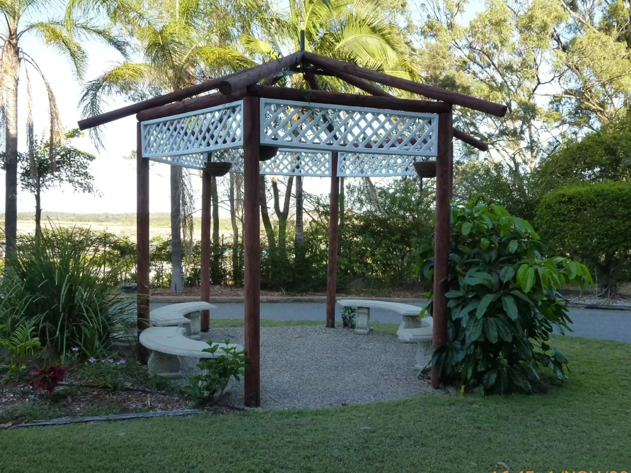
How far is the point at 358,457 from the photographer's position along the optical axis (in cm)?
351

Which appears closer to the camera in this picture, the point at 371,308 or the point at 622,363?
the point at 622,363

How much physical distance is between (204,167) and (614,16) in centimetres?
2280

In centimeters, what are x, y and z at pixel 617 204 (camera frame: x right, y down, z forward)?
(574, -62, 1190)

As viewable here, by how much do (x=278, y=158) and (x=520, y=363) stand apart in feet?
13.8

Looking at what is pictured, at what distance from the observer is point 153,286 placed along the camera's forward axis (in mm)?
14832

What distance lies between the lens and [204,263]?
7725 millimetres

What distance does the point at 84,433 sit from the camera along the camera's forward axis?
375cm

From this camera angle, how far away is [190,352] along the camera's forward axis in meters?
4.75

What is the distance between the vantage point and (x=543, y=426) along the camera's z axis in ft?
13.6

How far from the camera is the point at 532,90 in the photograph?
23329 millimetres

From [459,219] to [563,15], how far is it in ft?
66.6

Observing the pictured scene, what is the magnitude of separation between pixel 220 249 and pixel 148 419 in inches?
416

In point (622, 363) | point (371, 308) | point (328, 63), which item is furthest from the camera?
point (371, 308)

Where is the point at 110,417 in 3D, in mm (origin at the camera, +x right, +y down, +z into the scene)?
(-1373, 1214, 4141)

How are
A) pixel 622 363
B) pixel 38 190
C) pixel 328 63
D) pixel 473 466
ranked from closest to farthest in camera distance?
pixel 473 466, pixel 328 63, pixel 622 363, pixel 38 190

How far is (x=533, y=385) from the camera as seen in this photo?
16.8 ft

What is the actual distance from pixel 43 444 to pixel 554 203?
11443 millimetres

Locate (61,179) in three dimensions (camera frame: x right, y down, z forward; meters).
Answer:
(-7.68, -1.72, 18.82)

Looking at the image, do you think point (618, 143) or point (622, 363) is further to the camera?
point (618, 143)

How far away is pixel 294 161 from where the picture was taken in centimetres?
812

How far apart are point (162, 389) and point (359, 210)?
9.85m

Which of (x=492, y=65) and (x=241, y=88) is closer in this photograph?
(x=241, y=88)
